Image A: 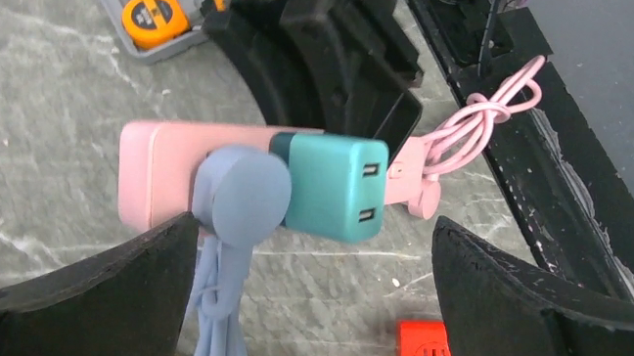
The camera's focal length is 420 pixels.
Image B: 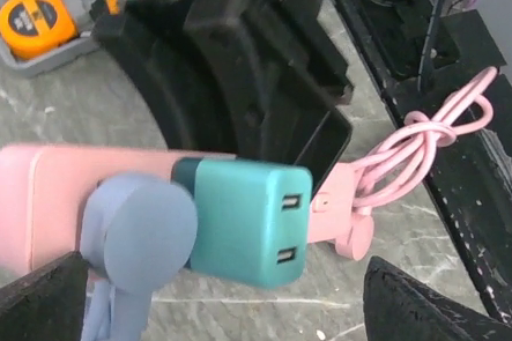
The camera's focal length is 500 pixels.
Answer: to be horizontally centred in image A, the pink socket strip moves right.
